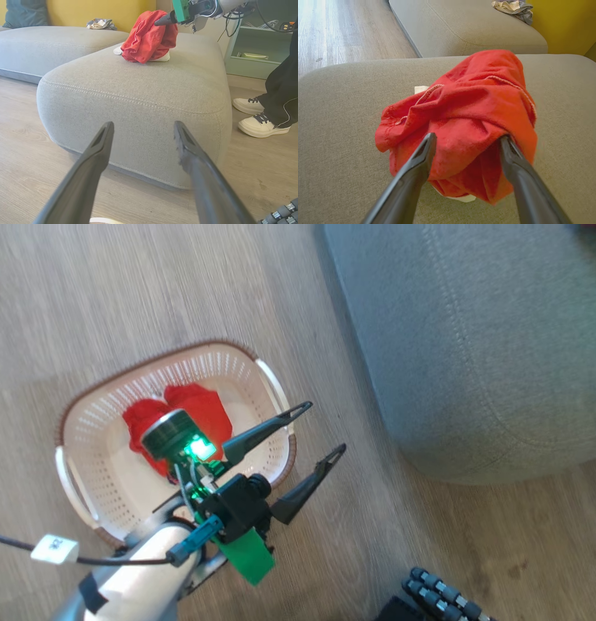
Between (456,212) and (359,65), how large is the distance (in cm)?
32.6

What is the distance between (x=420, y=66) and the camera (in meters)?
0.353

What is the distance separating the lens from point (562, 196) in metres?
0.200

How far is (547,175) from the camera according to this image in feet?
0.709

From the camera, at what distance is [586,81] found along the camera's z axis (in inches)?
17.08

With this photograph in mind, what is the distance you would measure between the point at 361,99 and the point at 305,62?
2.636ft

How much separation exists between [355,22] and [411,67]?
111.6 centimetres

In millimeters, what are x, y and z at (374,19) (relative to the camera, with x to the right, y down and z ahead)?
(-545, -699, 1213)

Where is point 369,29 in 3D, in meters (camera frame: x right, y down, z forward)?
(-0.524, -0.559, 1.102)

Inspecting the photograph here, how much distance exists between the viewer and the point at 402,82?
31.2cm

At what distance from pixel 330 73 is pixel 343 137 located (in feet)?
0.505

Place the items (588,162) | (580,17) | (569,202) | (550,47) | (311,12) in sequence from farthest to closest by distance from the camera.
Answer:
1. (311,12)
2. (550,47)
3. (580,17)
4. (588,162)
5. (569,202)

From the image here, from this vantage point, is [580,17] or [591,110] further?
[580,17]

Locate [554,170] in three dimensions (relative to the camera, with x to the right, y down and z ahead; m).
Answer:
(0.169, 0.092, 0.223)

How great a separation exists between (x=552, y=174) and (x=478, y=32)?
0.539 meters

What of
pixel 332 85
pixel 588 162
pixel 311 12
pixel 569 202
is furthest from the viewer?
pixel 311 12

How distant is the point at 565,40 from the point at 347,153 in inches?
36.39

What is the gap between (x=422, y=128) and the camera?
0.470 ft

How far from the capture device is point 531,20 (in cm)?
70.6

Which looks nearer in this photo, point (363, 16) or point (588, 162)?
point (588, 162)

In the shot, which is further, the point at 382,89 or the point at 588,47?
the point at 588,47

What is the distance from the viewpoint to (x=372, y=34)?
3.517 feet

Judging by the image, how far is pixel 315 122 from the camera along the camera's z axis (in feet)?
0.805
